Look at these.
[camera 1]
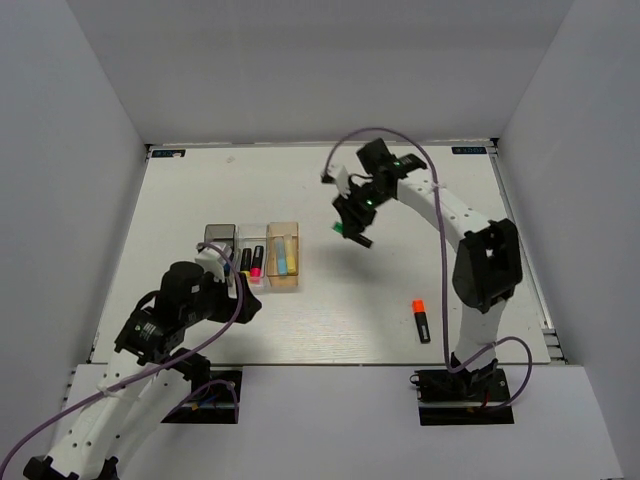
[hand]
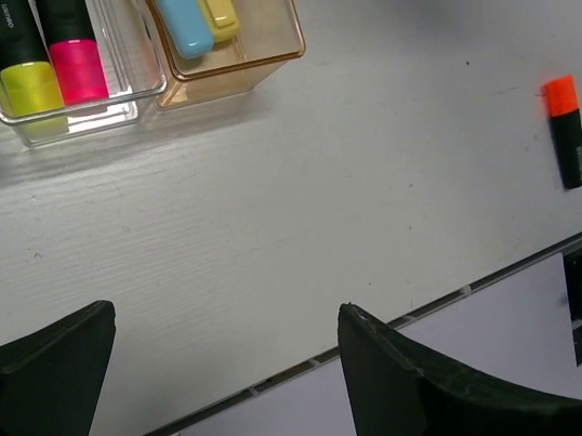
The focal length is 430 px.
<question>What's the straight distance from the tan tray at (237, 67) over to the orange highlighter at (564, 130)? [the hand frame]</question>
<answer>Approximately 35 cm</answer>
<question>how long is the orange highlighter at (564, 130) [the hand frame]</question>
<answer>Approximately 10 cm</answer>
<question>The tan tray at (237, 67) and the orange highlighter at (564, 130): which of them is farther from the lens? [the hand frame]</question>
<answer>The orange highlighter</answer>
